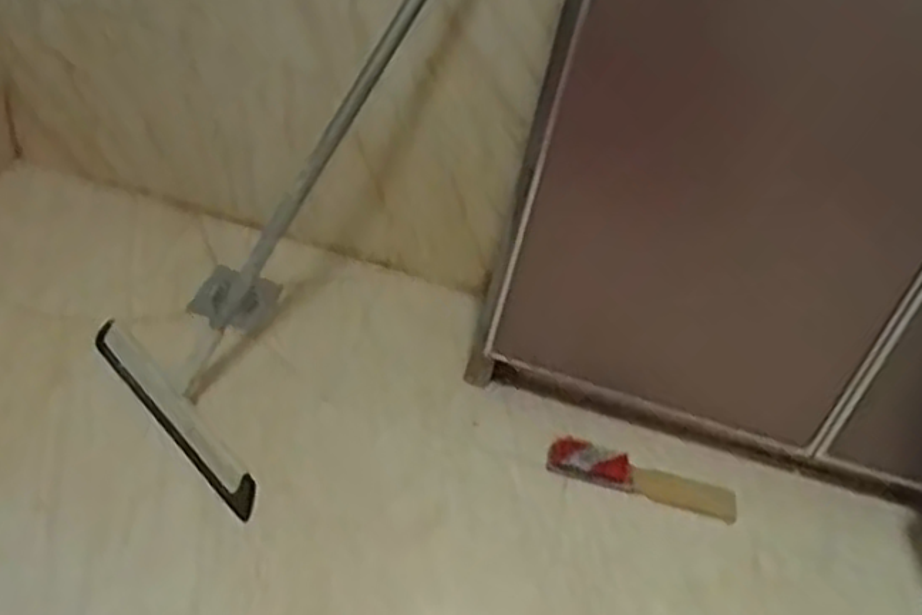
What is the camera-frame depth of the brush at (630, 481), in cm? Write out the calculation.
Edge pixels: (547, 449), (736, 506)
Real size across the view ≈ 22.6 cm
Size in the image = √((736 − 547)² + (506 − 449)²) = 197 px
Focal length ≈ 930 px
Distance from the camera = focal length × real size / size in the image = 930 × 22.6 / 197 = 106.7 cm
